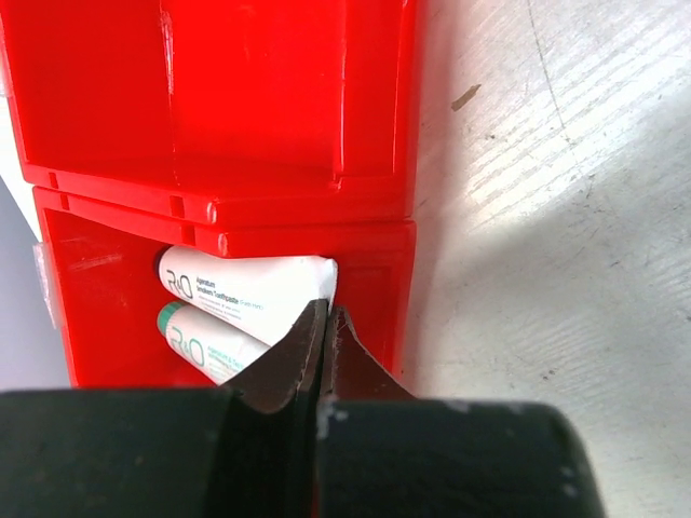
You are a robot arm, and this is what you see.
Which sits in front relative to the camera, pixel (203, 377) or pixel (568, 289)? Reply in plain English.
Pixel (568, 289) is the nearer one.
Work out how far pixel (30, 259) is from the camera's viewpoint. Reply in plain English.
46.9 cm.
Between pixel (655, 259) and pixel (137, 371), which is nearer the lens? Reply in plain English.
Pixel (655, 259).
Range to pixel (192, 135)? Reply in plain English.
Looks like 22.5 cm.
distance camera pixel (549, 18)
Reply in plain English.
Estimated at 13.2 cm.
